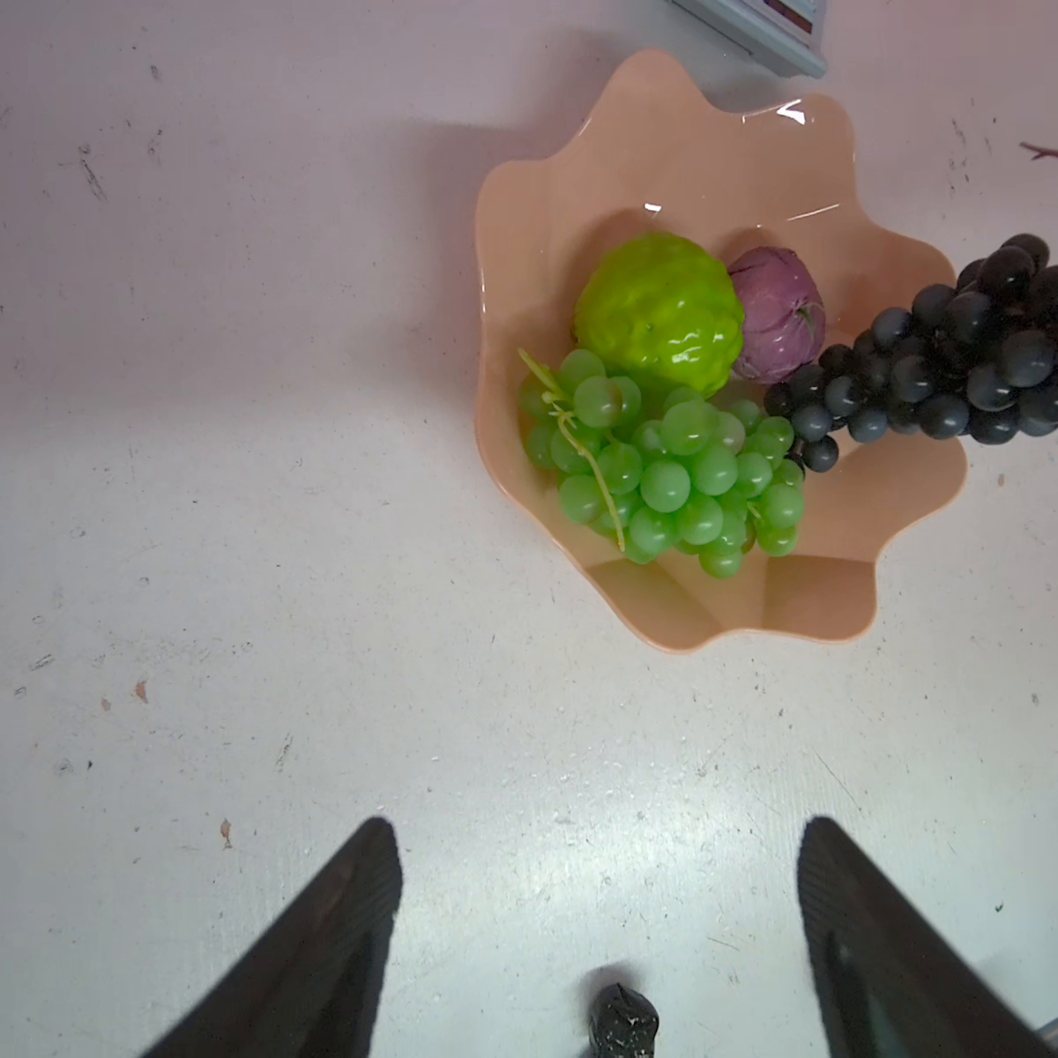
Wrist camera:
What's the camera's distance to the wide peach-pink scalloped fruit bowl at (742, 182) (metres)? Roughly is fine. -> About 0.30 m
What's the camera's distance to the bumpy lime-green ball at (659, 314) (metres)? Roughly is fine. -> About 0.24 m
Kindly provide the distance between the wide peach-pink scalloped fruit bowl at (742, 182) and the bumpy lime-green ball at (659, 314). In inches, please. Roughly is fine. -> About 4 in
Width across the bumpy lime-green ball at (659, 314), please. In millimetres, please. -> About 68 mm
